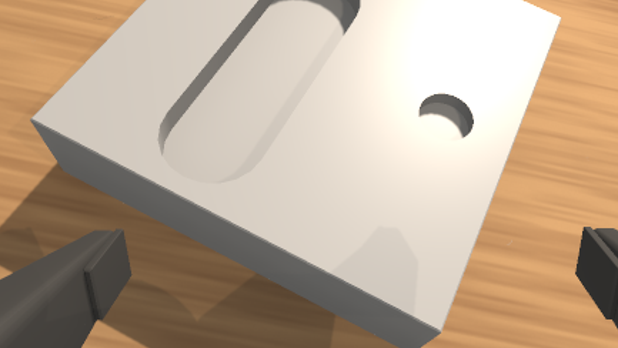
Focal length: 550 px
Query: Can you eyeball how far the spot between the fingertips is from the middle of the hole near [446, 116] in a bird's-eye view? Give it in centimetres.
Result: 8
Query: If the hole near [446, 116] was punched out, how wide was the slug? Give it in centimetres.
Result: 2
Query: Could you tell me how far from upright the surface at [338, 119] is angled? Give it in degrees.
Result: 90
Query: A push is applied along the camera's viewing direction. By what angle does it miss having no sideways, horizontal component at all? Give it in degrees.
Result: 28
